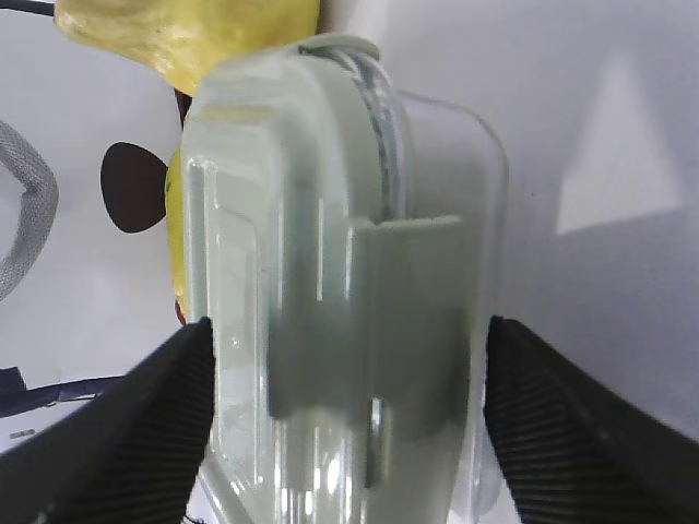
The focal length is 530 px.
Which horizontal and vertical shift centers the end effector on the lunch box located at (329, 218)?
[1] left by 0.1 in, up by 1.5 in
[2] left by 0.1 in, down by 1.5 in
[1] left by 0.1 in, up by 1.5 in
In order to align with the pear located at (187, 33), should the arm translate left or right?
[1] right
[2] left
[2] left
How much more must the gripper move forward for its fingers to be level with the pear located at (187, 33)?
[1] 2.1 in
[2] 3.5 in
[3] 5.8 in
[2] 3.5 in
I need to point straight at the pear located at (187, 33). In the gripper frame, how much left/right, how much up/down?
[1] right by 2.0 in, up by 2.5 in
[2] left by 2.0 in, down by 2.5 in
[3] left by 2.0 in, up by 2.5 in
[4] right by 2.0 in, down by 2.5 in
[3] left by 2.0 in, up by 2.5 in
